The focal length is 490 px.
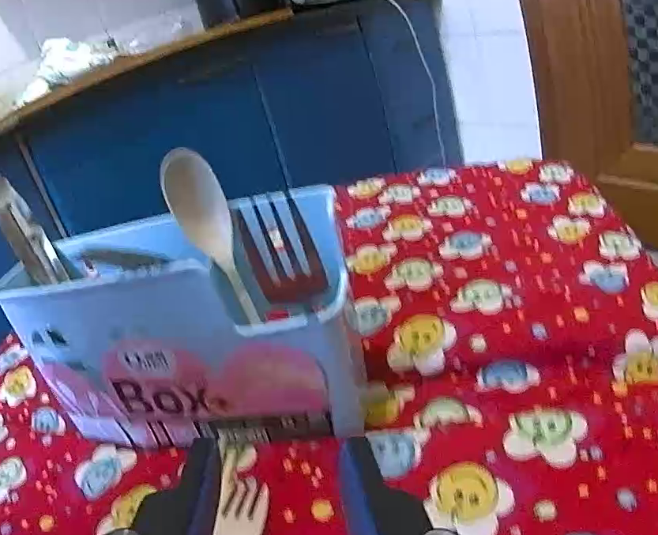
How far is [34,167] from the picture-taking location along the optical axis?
638 mm

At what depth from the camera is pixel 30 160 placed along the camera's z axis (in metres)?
0.632

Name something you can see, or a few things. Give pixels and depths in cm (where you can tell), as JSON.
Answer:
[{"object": "wooden spoon", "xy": [205, 216], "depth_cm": 23.8}, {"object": "red slotted turner", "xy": [280, 255]}, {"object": "red flowered tablecloth", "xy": [553, 413], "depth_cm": 20.4}, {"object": "light blue utensil box", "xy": [189, 334], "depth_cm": 20.8}, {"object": "wooden fork", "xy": [237, 532], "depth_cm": 18.6}, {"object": "metal utensil", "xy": [24, 231], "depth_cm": 25.7}]

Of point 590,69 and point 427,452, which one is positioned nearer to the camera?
point 427,452

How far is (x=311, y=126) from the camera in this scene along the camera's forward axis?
106.1 cm

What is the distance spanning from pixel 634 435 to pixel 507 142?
4.718 ft

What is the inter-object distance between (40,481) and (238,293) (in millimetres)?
175

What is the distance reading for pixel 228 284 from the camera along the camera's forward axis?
9.62 inches

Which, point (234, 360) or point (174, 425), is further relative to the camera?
point (174, 425)

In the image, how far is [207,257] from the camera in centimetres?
25.5

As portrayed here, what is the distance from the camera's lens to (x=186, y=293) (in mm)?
197

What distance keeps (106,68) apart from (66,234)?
27.9 centimetres

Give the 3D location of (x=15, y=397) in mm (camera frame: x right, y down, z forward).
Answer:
(-256, 101, 325)

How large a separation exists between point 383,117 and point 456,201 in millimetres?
886

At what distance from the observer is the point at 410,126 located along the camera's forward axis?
133.9 centimetres

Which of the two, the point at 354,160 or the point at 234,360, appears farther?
the point at 354,160

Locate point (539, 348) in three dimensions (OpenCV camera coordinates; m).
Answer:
(0.121, 0.043, 0.255)

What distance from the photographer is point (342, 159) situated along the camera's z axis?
1159 millimetres
